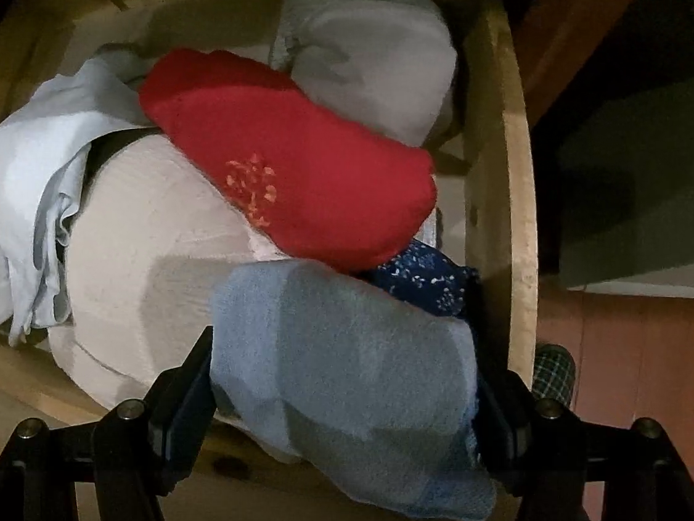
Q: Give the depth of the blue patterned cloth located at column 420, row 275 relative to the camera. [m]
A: Approx. 0.144 m.
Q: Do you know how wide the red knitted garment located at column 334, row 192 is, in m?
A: Approx. 0.045 m.
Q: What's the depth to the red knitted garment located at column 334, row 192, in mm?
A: Approx. 116 mm.
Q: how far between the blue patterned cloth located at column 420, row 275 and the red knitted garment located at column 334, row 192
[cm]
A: Approx. 5.1 cm.
